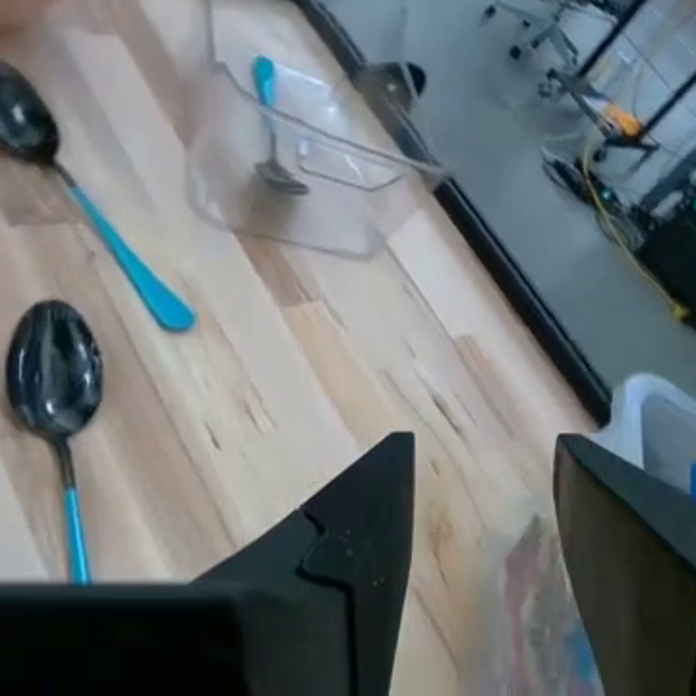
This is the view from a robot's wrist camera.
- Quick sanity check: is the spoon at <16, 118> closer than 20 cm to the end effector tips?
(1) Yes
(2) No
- 2
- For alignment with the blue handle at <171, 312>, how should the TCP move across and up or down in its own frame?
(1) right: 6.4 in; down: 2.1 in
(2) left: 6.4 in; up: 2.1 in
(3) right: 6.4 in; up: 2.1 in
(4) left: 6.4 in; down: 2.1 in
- 4
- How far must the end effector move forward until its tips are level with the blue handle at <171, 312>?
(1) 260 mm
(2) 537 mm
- 1
